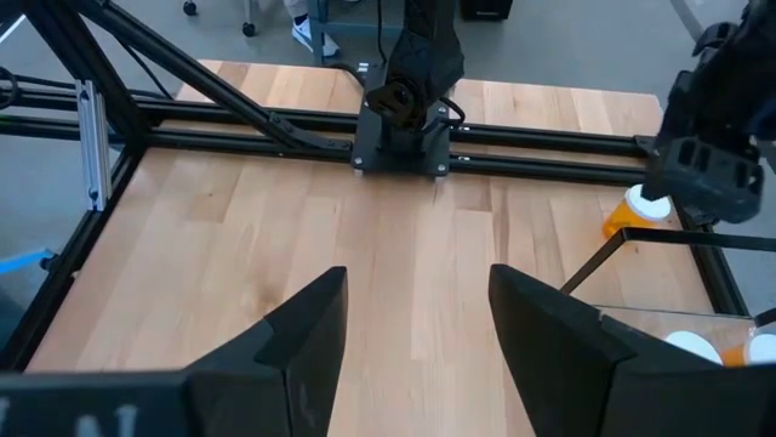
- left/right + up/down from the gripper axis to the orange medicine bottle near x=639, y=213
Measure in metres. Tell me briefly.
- Move the gripper 0.266 m right and 0.091 m down.
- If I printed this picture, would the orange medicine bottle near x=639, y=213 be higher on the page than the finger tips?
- Yes.
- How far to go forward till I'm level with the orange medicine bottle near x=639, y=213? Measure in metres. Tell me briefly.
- Around 0.299 m to go.
